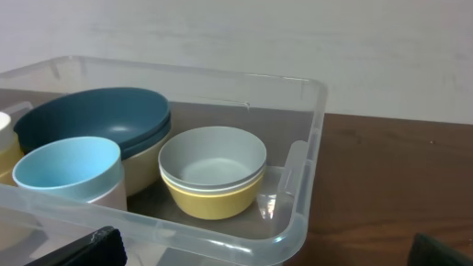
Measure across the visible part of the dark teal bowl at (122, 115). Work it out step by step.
True size ≈ 16.9 cm
Edges: (17, 121), (169, 118)
Size in pixels = √((169 - 17)² + (121 - 118)²) = 152 px
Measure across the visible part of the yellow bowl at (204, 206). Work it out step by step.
True size ≈ 8.7 cm
Edges: (173, 197), (256, 195)
Size in pixels = √((256 - 173)² + (197 - 195)²) = 83 px
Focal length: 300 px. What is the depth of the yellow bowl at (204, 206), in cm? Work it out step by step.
Distance = focal length × true size / size in pixels = 300 × 8.7 / 83 = 31.4 cm
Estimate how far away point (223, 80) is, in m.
0.37
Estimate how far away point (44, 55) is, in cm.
61.9
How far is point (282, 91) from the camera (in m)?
0.36
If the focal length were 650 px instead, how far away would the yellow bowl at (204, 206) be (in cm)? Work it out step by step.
Distance = focal length × true size / size in pixels = 650 × 8.7 / 83 = 68.1 cm
